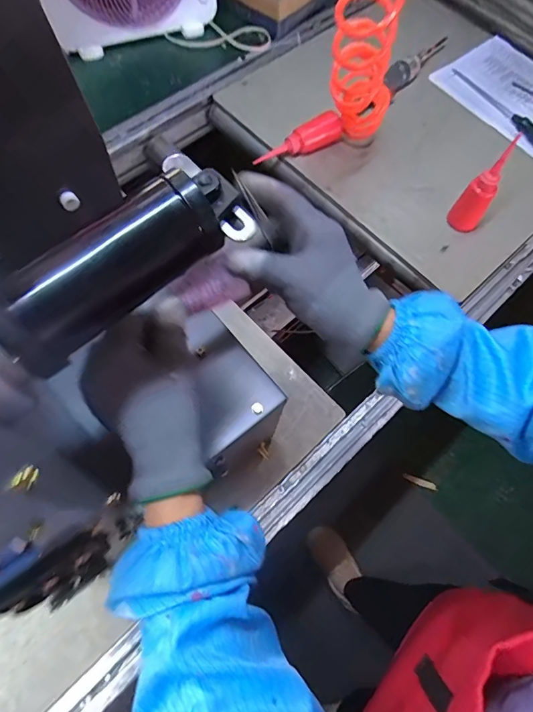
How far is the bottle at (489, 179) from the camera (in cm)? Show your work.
Edges: (520, 133), (455, 230)
Physical size ≈ 18.2 cm
Apparent size = √((520 − 455)² + (230 − 133)²) = 117 px
Focal length ≈ 420 px
Depth = focal length × physical size / apparent size = 420 × 18.2 / 117 = 65.3 cm
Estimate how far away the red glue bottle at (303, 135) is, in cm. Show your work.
Edges: (254, 165), (341, 121)
Physical size ≈ 17.4 cm
Apparent size = √((341 − 254)² + (165 − 121)²) = 97 px
Depth = focal length × physical size / apparent size = 420 × 17.4 / 97 = 75.3 cm
